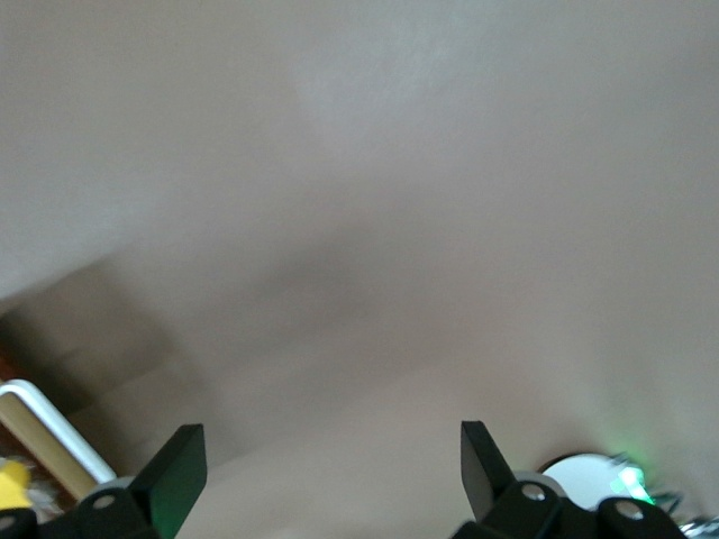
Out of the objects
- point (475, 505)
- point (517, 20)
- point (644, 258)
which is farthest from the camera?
point (644, 258)

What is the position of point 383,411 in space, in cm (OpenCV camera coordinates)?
(3.1, 20.6, 63.7)

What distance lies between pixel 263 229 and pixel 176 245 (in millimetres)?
115

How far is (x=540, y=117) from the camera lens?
1.664 feet

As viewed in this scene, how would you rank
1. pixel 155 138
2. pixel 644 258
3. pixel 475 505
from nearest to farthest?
pixel 475 505 < pixel 155 138 < pixel 644 258

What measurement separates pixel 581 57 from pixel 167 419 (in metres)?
0.72

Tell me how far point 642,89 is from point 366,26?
324 mm

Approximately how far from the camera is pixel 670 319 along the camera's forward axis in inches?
23.24

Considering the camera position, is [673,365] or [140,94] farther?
[673,365]

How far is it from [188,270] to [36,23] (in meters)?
0.31

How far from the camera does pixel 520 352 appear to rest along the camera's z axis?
1.990ft

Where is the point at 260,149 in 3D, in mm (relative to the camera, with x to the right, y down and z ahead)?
(-122, -145, 519)

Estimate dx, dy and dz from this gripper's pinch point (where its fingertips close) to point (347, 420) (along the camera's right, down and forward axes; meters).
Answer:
(-0.011, 0.161, 0.478)

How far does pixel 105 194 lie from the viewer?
21.05 inches

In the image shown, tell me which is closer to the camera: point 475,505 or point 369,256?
point 475,505

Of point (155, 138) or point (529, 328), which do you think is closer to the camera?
point (155, 138)

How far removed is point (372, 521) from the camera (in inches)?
27.81

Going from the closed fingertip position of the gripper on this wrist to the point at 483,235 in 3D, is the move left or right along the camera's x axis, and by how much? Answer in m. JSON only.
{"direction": "right", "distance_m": 0.165}

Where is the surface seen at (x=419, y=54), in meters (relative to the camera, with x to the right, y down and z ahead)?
(0.064, -0.244, 0.486)

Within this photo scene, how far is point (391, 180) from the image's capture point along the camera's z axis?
1.741 feet

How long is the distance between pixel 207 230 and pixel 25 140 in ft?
0.77

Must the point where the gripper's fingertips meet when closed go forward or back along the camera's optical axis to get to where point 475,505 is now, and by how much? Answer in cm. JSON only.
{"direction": "back", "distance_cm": 3.5}

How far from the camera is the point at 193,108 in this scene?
0.50 meters

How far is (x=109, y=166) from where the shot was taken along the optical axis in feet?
1.72

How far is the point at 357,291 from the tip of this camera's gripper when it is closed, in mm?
415

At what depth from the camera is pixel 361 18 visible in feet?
1.56
